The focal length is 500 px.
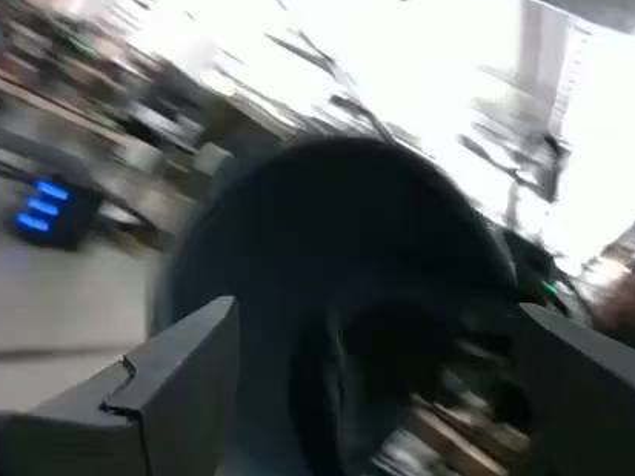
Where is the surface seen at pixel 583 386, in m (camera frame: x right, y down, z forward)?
(0.045, 0.025, 0.080)

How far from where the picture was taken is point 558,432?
0.087 m

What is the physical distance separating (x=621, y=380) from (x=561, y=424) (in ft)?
0.066

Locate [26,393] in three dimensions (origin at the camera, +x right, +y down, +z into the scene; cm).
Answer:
(-126.6, 68.3, 224.0)

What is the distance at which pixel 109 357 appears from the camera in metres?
2.936

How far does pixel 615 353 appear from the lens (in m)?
0.079

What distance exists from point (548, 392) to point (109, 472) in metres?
0.075

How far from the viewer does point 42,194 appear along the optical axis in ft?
12.412

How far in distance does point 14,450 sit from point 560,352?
8.2 centimetres

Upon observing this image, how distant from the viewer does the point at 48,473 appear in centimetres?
4.7

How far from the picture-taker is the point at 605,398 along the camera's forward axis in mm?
75

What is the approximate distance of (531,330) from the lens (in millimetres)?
97

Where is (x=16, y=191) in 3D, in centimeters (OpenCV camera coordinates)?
(-229.2, -35.8, 393.3)

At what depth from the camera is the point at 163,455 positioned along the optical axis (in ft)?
0.234

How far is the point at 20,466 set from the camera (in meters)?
0.043
